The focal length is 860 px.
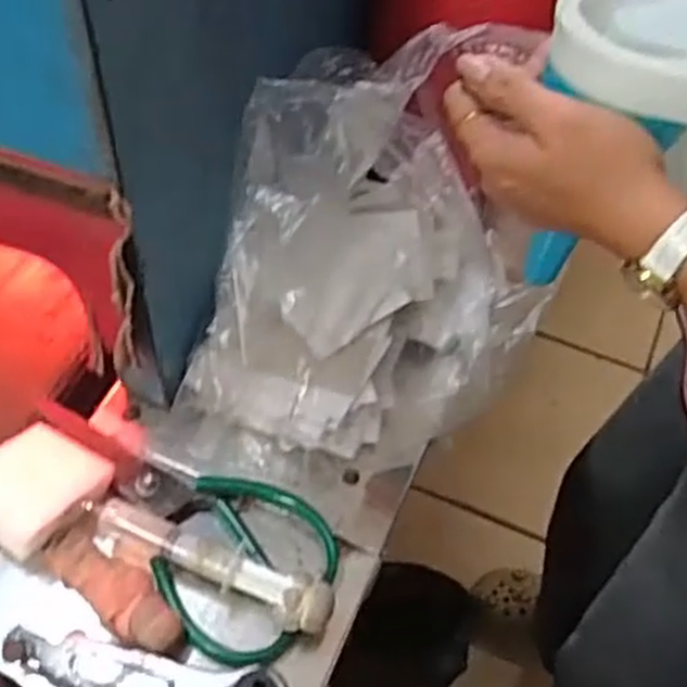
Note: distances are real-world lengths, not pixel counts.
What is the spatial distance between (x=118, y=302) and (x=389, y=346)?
180 millimetres

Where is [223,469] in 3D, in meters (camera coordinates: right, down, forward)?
(-0.074, 0.077, 0.521)

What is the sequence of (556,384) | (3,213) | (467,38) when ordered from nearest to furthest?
(3,213), (467,38), (556,384)

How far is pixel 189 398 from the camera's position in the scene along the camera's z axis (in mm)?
517

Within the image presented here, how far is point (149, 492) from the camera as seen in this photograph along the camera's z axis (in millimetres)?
498

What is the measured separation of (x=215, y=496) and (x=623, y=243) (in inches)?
10.49

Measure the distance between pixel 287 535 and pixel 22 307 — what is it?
260mm

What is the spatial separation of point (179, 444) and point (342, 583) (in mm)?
133

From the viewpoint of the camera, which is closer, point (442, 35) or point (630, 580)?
point (442, 35)

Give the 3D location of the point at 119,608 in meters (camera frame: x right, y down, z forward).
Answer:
(-0.117, 0.139, 0.444)

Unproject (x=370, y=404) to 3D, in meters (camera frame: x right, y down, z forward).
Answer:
(0.016, 0.038, 0.534)

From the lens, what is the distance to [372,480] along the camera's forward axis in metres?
0.53

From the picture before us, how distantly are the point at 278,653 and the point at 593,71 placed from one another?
328 millimetres

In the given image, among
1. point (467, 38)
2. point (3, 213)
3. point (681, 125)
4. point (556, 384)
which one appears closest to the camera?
point (681, 125)

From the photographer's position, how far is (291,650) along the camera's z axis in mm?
459

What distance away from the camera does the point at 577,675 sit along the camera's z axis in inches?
31.26

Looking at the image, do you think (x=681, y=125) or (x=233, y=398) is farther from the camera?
(x=233, y=398)

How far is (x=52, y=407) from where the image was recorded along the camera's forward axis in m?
0.53

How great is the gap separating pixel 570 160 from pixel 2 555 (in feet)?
1.19

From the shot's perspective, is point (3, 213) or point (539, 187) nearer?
point (539, 187)

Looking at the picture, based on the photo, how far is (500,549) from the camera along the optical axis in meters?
1.54

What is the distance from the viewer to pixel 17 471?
0.47 metres

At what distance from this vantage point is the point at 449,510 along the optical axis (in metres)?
1.58
